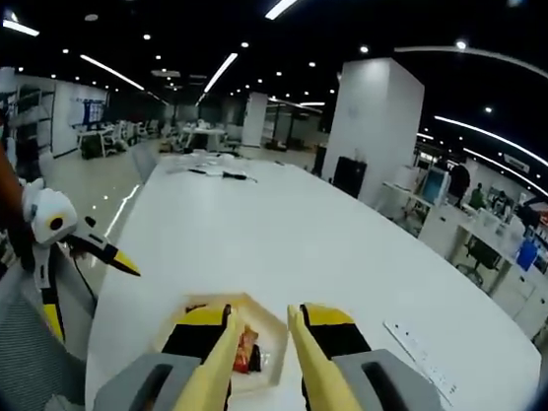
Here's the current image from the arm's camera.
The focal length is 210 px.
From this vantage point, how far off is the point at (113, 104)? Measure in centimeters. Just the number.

430.2

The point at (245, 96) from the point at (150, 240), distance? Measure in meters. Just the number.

6.409

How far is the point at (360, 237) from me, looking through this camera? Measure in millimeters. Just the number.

766

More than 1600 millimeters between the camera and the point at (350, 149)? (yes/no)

Yes.

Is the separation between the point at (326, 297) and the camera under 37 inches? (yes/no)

Yes.

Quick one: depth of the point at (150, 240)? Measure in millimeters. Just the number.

497

